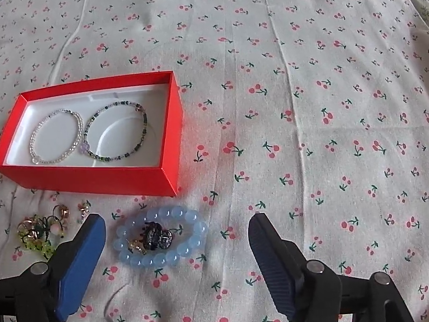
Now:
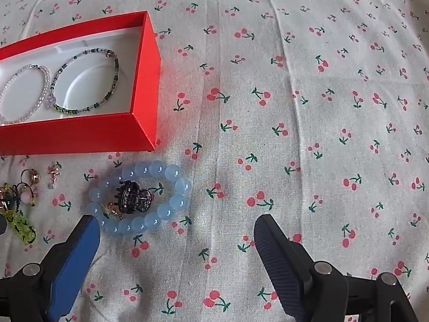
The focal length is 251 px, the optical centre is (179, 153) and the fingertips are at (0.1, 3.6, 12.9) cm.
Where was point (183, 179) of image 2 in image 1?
[201, 222]
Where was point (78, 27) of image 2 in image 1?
[109, 79]
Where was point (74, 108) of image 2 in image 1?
[106, 156]
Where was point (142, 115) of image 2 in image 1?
[168, 169]
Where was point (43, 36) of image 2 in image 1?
[76, 84]
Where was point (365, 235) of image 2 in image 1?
[361, 271]
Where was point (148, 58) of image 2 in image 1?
[173, 115]
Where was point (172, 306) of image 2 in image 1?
out of view
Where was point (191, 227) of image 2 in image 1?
[205, 263]
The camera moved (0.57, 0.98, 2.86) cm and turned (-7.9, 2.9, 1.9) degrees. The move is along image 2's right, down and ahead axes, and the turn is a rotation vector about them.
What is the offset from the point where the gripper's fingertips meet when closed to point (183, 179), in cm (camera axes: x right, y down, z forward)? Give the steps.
Same point in image 1: (201, 222)
Lens distortion: small
With the camera's turn undone = (201, 222) rotated by (7.9, -2.9, -1.9) degrees = (189, 185)
Shift in x = 189 - 183 = 6 px, too small to triangulate
Estimated depth ≈ 18.2 cm
Right of the camera = (x - centre x) * depth / focal length = (183 - 179) * 18.2 / 251 = 0.3 cm
Down from the camera = (y - centre y) * depth / focal length = (179 - 153) * 18.2 / 251 = 1.9 cm
Offset = (right, down, depth) - fingertips = (0.3, 1.9, 18.2) - (0.1, 3.6, 12.9) = (0.2, -1.7, 5.3) cm
Between the fingers? no
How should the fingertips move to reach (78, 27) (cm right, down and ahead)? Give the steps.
Same point in image 1: (109, 79)
Lens distortion: too large to triangulate
Estimated depth ≈ 17.8 cm
Right of the camera ≈ -8.5 cm
Down from the camera ≈ -10.6 cm
Offset = (right, down, depth) - fingertips = (-8.5, -10.6, 17.8) - (0.1, 3.6, 12.9) = (-8.6, -14.2, 4.9) cm
Between the fingers? no
